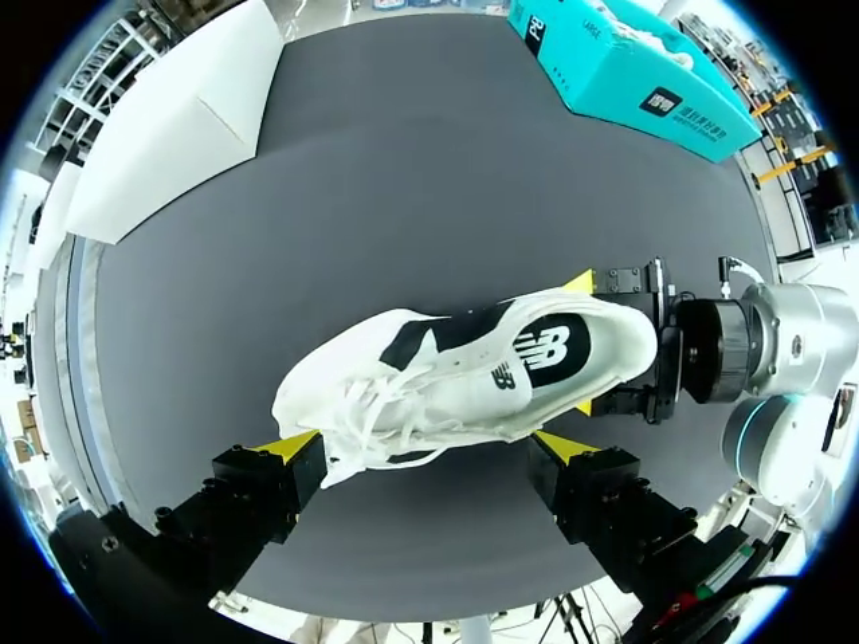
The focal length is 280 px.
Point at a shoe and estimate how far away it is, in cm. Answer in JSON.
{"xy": [410, 381], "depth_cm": 17.6}
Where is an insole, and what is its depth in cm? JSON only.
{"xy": [553, 348], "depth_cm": 21.0}
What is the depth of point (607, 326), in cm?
17.7
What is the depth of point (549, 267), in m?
0.251
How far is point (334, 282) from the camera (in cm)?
25.2
